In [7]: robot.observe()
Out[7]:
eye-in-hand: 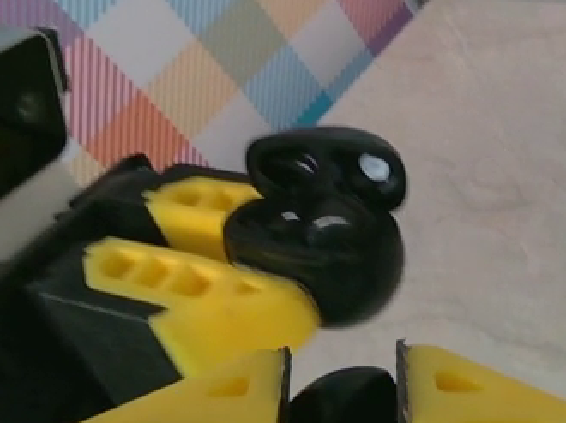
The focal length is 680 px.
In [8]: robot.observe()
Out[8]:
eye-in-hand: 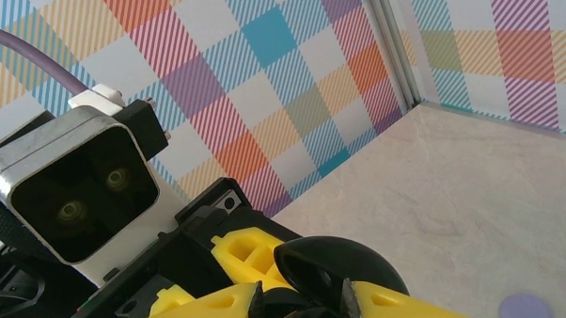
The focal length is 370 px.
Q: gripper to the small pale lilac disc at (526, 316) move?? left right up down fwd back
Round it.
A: right 24 centimetres, then down 25 centimetres, then forward 21 centimetres
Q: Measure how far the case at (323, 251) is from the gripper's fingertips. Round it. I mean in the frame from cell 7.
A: approximately 7 centimetres
